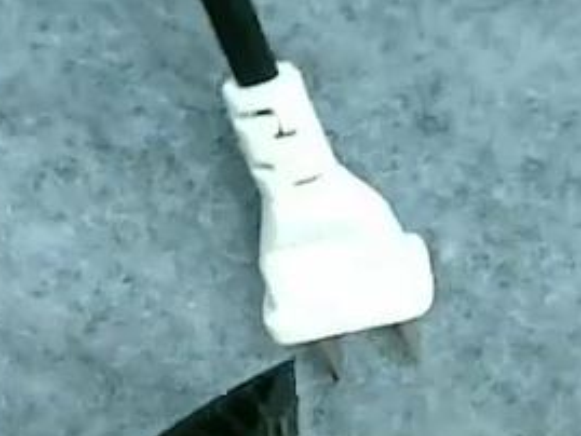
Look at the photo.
1. Estimate how far from the lens point 292,301 is.
Options: 6.3 centimeters | 13.4 centimeters
13.4 centimeters
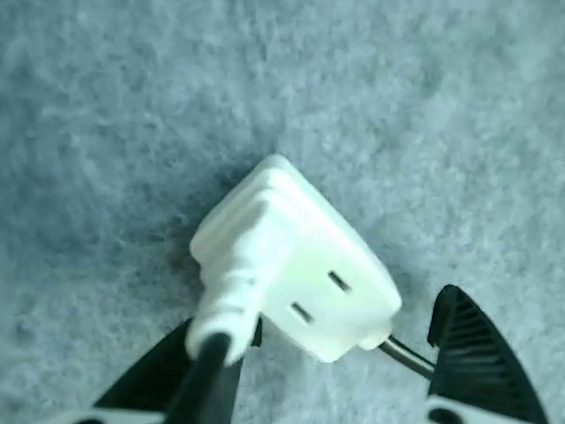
2. Estimate how far from the lens point 72,290 is.
Options: 7.0 centimeters | 10.9 centimeters
10.9 centimeters
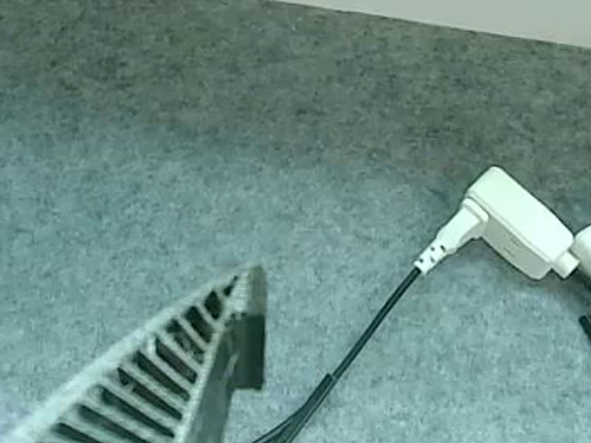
3. Estimate how far from the lens point 276,373 is.
Options: 15.9 centimeters | 73.3 centimeters | 7.4 centimeters | 34.2 centimeters
34.2 centimeters
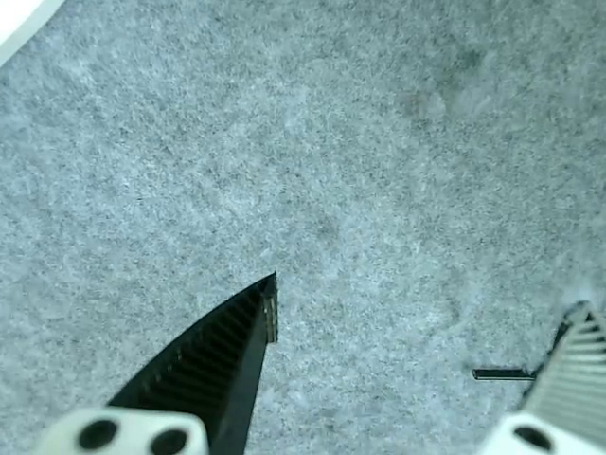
4. Estimate how far from the lens point 211,35 is.
Options: 15.3 centimeters | 7.5 centimeters
15.3 centimeters
